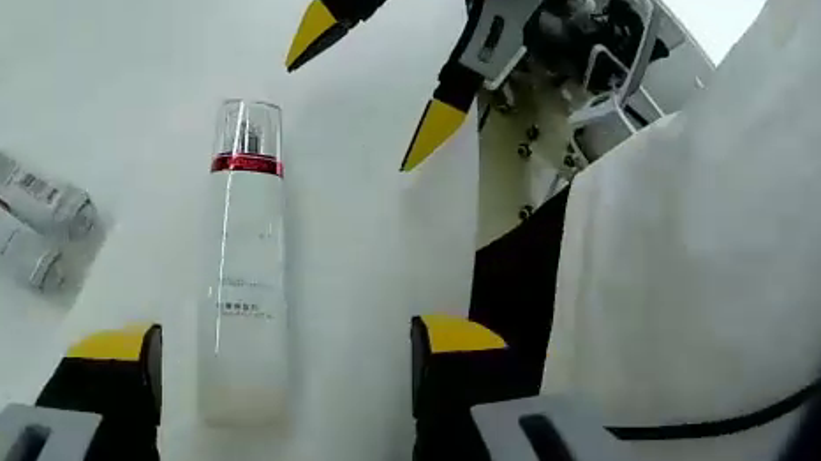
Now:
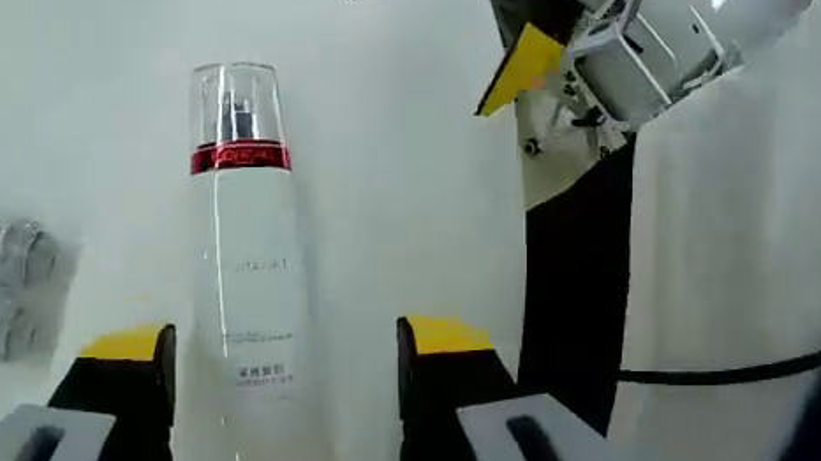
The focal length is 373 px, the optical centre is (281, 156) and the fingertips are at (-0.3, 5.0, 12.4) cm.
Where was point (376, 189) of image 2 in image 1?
[351, 203]
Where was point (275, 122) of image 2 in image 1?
[276, 146]
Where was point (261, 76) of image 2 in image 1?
[271, 113]
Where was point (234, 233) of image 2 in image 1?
[237, 220]
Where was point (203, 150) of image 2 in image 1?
[221, 156]
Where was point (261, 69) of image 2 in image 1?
[271, 108]
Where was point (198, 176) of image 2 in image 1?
[215, 174]
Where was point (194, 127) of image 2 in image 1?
[217, 140]
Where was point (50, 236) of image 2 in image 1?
[93, 205]
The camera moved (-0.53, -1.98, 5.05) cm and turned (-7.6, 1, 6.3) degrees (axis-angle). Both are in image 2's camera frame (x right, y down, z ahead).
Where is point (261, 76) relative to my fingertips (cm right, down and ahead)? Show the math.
Same point in image 1: (271, 113)
Lens distortion: too large to triangulate
Depth by eye ≈ 14.9 cm
Right of the camera = (x − centre x) × depth ÷ focal length = (261 − 281) × 14.9 ÷ 373 = -0.8 cm
Down from the camera = (y − centre y) × depth ÷ focal length = (76 − 156) × 14.9 ÷ 373 = -3.2 cm
From the fingertips = (right, down, depth) − fingertips = (-0.8, -3.2, 14.9) − (-0.3, 5.0, 12.4) = (-0.5, -8.2, 2.5) cm
Would closing now pinch that exact spot? no
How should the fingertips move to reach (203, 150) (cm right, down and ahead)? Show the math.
Same point in image 1: (221, 156)
Lens distortion: small
With the camera's turn undone = (221, 156) rotated by (7.6, -1, -6.3) degrees = (211, 113)
Shift in y = 113 − 150 = -37 px
Pixels from centre = 113 − 156 = -43 px
Depth = (focal length × move down − pixels from centre × move ahead) ÷ shift = (373 × (-1.98) − (-43) × 5.05) ÷ (-37) = (-738.54 − (-217.15)) ÷ (-37) = -521.39 ÷ (-37) = 14.1 cm
Right of the camera = (x − centre x) × depth ÷ focal length = (203 − 281) × 14.1 ÷ 373 = -2.9 cm
Down from the camera = (y − centre y) × depth ÷ focal length = (150 − 156) × 14.1 ÷ 373 = -0.2 cm
From the fingertips = (right, down, depth) − fingertips = (-2.9, -0.2, 14.1) − (-0.3, 5.0, 12.4) = (-2.6, -5.2, 1.7) cm
Would closing now pinch that exact spot? no
